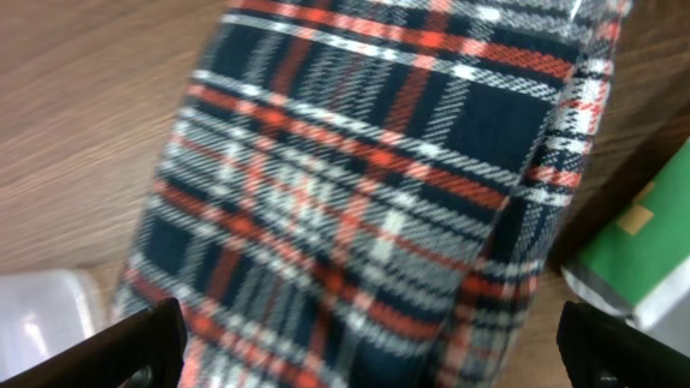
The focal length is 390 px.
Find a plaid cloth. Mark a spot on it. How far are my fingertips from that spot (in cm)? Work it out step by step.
Where the fingertips would meet: pixel (380, 319), depth ≈ 9.5 cm
Plaid cloth: pixel (397, 100), depth ≈ 10.8 cm
Ahead = object depth - fingertip depth = 10.8 - 9.5 = 1.3 cm
Right of the fingertips ≈ 0.5 cm
Down from the fingertips ≈ -5.6 cm
Distance = sqrt(ahead^2 + right^2 + down^2) = sqrt(1.3^2 + 0.5^2 + (-5.6)^2) = 5.8 cm
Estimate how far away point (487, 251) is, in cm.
10.8
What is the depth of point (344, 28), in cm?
11.7
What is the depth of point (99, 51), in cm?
22.0
